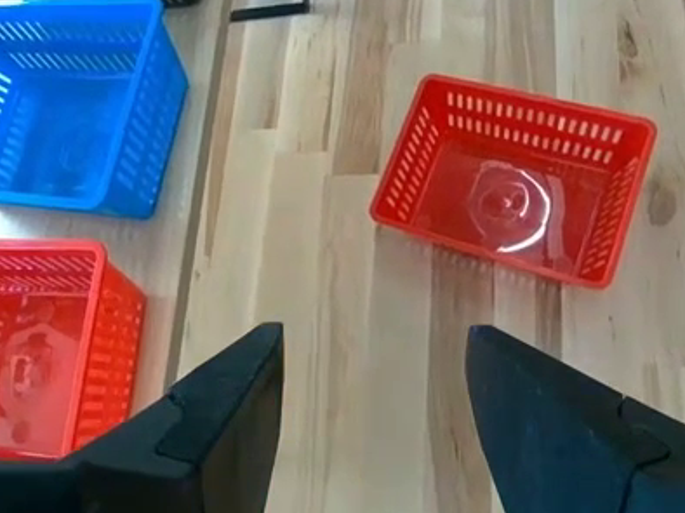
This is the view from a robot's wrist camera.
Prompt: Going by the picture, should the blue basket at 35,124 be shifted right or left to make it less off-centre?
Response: right

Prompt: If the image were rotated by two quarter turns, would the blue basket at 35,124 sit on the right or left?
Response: right

